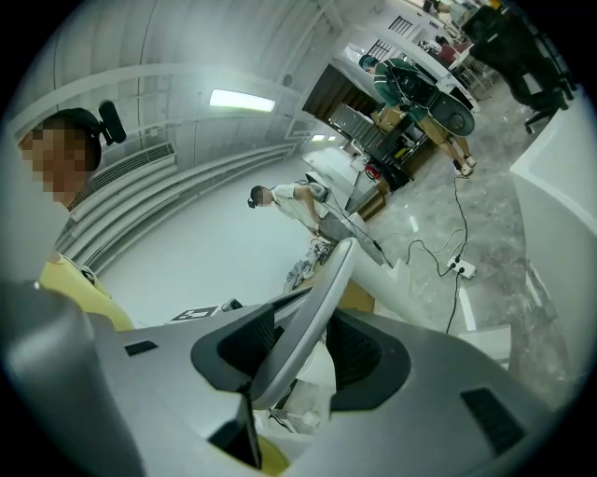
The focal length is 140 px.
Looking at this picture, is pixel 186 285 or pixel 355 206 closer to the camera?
pixel 186 285

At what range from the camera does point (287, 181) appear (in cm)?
301.9

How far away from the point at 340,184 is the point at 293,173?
1.583 metres

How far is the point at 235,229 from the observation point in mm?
1909

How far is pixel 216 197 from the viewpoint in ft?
6.674

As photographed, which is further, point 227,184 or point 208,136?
point 227,184

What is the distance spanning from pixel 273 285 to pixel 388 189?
2.731 metres

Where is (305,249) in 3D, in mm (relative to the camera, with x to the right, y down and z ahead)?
(90, 185, 2248)

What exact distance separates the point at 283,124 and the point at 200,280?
345.2 centimetres

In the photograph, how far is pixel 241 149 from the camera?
2351 millimetres

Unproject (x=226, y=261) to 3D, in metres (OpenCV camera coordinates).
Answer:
(-0.921, 0.296, 1.638)

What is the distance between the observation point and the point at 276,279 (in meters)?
1.791

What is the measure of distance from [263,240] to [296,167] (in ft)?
8.153

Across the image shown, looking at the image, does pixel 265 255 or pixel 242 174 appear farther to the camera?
pixel 242 174

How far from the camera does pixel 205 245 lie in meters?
1.614

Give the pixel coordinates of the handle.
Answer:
[321,299]

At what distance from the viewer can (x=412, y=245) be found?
122.4cm

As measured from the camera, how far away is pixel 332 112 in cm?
281.6
